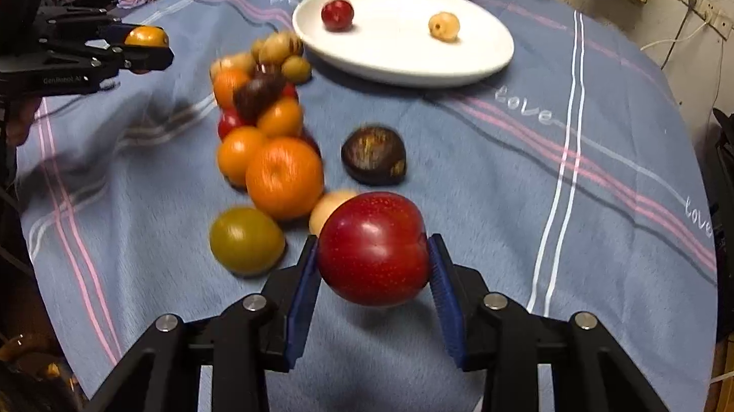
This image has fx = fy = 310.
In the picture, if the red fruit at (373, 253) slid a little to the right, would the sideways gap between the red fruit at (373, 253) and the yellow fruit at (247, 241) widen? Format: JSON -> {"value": "yes"}
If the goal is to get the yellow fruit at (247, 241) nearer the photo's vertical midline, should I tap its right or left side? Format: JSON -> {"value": "left"}
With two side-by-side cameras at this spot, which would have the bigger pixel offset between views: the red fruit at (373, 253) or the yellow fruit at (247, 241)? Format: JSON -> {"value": "the red fruit"}
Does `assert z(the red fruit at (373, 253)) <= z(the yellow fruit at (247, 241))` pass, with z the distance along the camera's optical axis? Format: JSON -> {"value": "yes"}
